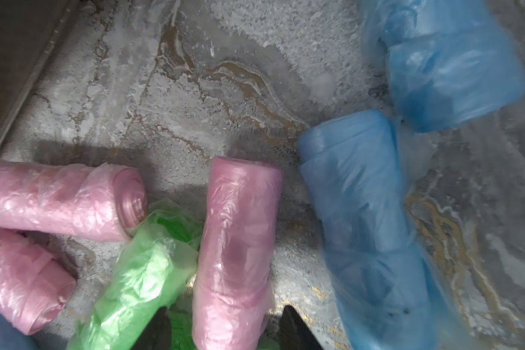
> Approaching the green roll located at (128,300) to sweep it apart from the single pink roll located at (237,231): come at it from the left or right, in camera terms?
right
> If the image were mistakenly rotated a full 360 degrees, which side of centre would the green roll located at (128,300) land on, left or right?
left
